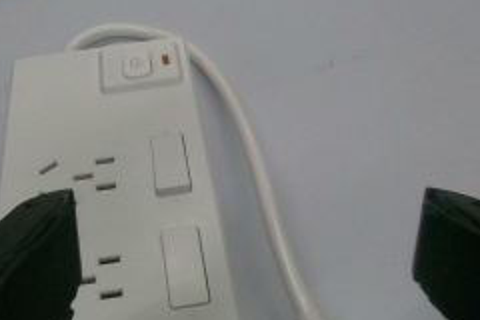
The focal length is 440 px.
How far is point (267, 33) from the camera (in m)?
0.253
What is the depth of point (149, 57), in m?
0.207
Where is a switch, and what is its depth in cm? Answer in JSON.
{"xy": [181, 239], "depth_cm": 16.0}
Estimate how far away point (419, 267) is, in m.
0.094
